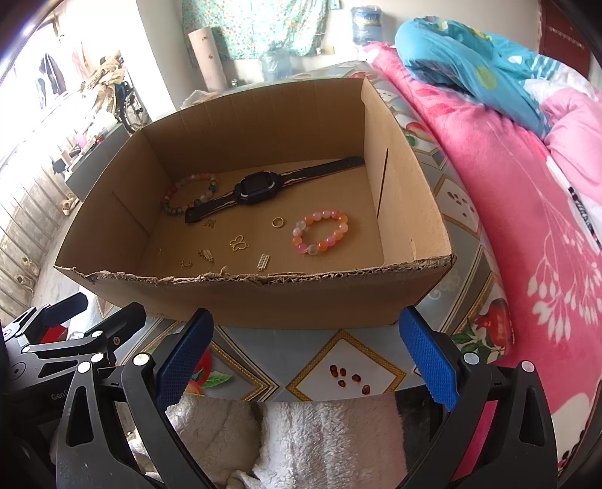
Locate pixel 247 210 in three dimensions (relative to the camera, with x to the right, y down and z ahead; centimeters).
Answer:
(-6.9, -4.3, 25.4)

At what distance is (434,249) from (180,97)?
208.8 centimetres

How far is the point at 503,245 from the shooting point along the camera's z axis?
175mm

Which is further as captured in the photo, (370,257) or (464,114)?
(464,114)

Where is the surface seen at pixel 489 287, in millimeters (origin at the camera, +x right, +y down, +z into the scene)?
(158, 34, 153)

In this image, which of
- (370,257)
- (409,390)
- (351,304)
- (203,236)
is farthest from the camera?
(203,236)

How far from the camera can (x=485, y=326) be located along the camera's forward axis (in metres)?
0.14

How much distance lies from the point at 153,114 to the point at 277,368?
212.3 centimetres

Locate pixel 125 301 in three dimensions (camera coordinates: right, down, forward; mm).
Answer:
(-158, 46, 151)

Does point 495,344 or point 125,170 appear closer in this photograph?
point 495,344

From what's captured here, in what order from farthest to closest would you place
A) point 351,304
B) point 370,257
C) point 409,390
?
point 370,257, point 409,390, point 351,304

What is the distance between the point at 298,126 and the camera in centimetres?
24.3

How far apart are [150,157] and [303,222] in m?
0.24

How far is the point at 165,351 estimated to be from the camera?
0.225ft

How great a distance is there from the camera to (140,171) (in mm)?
236

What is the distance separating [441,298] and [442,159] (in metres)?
0.18

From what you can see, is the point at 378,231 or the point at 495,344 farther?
the point at 378,231

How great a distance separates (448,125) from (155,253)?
17.68 inches

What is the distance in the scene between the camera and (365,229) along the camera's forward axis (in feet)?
0.72

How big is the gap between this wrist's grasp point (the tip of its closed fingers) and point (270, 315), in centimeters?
2.4

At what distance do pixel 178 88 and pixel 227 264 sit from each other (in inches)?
77.92

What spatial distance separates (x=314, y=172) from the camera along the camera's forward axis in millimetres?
267

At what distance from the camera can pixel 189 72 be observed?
1.39m

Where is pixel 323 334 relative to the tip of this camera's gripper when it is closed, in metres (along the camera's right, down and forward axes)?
(0.012, 0.032, 0.046)

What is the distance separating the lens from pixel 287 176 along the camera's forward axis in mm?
265

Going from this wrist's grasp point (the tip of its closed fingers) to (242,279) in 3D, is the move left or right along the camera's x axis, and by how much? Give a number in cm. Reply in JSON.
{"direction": "left", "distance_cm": 2.6}

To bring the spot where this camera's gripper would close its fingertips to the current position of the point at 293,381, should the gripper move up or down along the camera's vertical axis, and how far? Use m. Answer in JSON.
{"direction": "down", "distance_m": 0.067}
